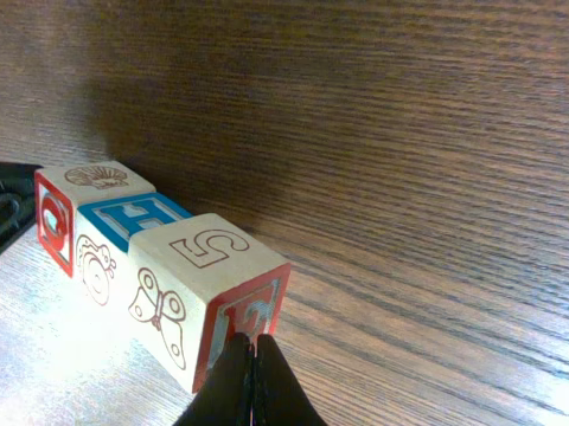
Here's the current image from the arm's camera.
Which is closer to where the photo was taken from, the spot at pixel <516, 56> or the spot at pixel <261, 121>?
(a) the spot at pixel <261, 121>
(b) the spot at pixel <516, 56>
b

Quick one: the spot at pixel <243, 89> nearer the lens than the spot at pixel <19, 71>?
(a) No
(b) Yes
b

The spot at pixel <217, 193> or the spot at pixel <295, 101>, farther from camera?
(a) the spot at pixel <217, 193>
(b) the spot at pixel <295, 101>
a

Distance of the spot at pixel <261, 121> relative to the spot at pixel <243, 89>?
1 centimetre.

How far from the spot at pixel <19, 71> is the spot at pixel <516, 56>?
(a) 18 centimetres
(b) 11 centimetres
a

Let me know the depth of the spot at pixel <435, 173>.
(a) 11 centimetres
(b) 40 centimetres
(c) 21 centimetres
(d) 79 centimetres
a

